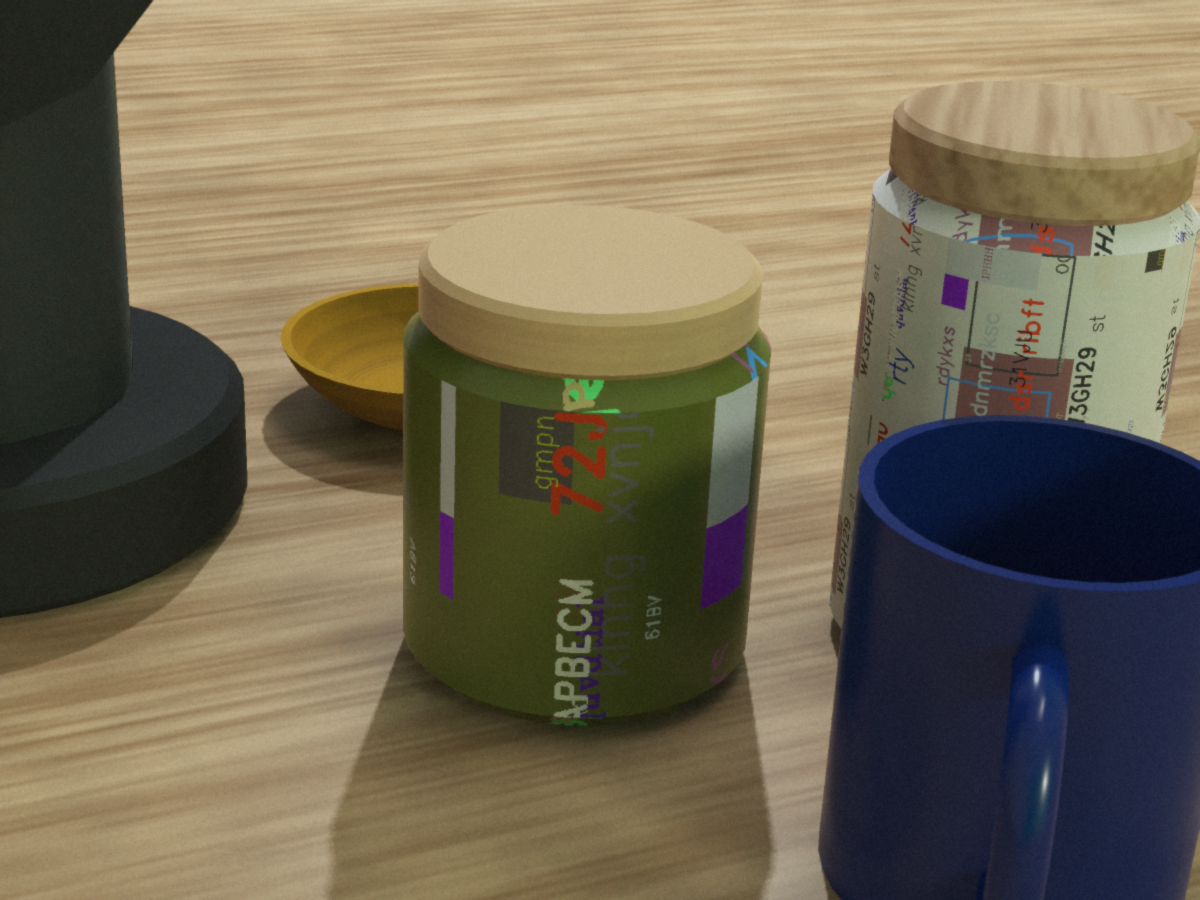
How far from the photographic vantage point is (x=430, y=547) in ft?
1.445

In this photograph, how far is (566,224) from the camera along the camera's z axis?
45.7cm

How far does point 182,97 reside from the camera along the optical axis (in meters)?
0.924

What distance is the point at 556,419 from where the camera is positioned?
0.409 metres

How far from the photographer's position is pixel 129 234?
74.3 cm

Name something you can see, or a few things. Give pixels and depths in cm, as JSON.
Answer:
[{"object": "jar", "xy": [582, 460], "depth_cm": 41.3}]

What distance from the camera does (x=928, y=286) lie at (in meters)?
0.428

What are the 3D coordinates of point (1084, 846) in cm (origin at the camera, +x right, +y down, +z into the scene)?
(8.9, 7.3, 36.1)

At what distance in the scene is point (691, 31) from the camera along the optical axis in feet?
3.600

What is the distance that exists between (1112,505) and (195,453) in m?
0.230

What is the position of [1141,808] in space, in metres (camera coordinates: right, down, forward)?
(0.100, 0.066, 0.361)

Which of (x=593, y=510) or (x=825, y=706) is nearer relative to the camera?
(x=593, y=510)

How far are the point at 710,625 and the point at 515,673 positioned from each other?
4.6cm

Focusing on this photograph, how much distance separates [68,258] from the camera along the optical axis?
48.3cm

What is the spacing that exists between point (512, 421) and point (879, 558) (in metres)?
0.090

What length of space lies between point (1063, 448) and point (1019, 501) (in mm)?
15

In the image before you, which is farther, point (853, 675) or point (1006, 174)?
point (1006, 174)

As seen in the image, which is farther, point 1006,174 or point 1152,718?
point 1006,174
